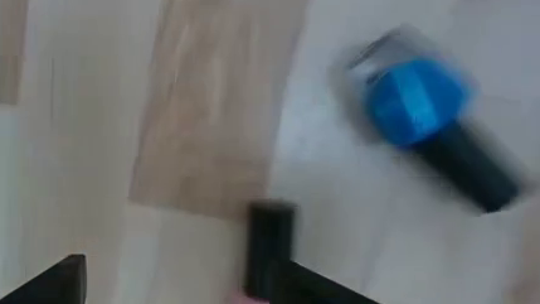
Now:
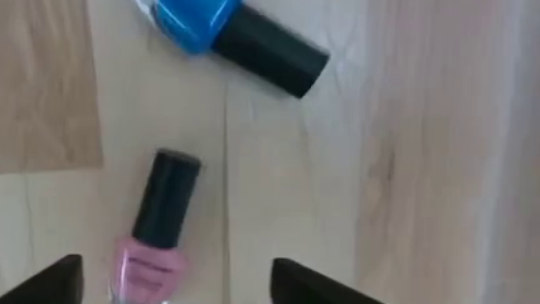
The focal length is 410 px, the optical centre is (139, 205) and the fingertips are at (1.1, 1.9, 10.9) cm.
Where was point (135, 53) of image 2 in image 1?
[324, 124]
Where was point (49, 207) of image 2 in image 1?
[184, 251]
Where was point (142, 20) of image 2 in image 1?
[346, 98]
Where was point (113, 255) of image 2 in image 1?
out of view
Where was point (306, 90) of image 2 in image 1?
[494, 209]
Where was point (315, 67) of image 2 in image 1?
[503, 193]
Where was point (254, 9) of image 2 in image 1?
[468, 129]
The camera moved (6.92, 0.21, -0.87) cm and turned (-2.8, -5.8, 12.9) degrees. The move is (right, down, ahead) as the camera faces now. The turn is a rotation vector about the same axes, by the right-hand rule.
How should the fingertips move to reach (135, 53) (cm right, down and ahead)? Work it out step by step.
Match in image 1: (324, 124)
Lens distortion: small
With the camera's turn undone = (324, 124) rotated by (2.8, 5.8, -12.9) degrees = (352, 52)
Parallax in x = 352 - 135 = 217 px
Pixels from centre = 352 - 139 = 213 px
Depth = (focal length · move right - pixels from centre · move ahead) / parallax = (410 · 6.92 - 213 · (-0.87)) / 217 = (2837.2 - (-185.31)) / 217 = 3022.51 / 217 = 13.9 cm
Right of the camera = (x - centre x) · depth / focal length = (135 - 139) · 13.9 / 410 = -0.1 cm
Down from the camera = (y - centre y) · depth / focal length = (53 - 205) · 13.9 / 410 = -5.2 cm
From the fingertips = (right, down, depth) - fingertips = (-0.1, -5.2, 13.9) - (1.1, 1.9, 10.9) = (-1.2, -7.1, 3.0) cm
If I closed now, would that point be between the fingertips? no
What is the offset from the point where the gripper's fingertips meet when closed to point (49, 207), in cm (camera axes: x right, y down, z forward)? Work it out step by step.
Match in image 1: (184, 251)
Lens distortion: small
With the camera's turn undone = (184, 251) rotated by (2.8, 5.8, -12.9) degrees = (233, 216)
Parallax in x = 233 - 49 = 184 px
Pixels from centre = 233 - 139 = 94 px
Depth = (focal length · move right - pixels from centre · move ahead) / parallax = (410 · 6.92 - 94 · (-0.87)) / 184 = (2837.2 - (-81.78)) / 184 = 2918.98 / 184 = 15.9 cm
Right of the camera = (x - centre x) · depth / focal length = (49 - 139) · 15.9 / 410 = -3.5 cm
Down from the camera = (y - centre y) · depth / focal length = (207 - 205) · 15.9 / 410 = 0.1 cm
From the fingertips = (right, down, depth) - fingertips = (-3.5, 0.1, 15.9) - (1.1, 1.9, 10.9) = (-4.6, -1.8, 5.0) cm
If I closed now, would that point be between the fingertips? no
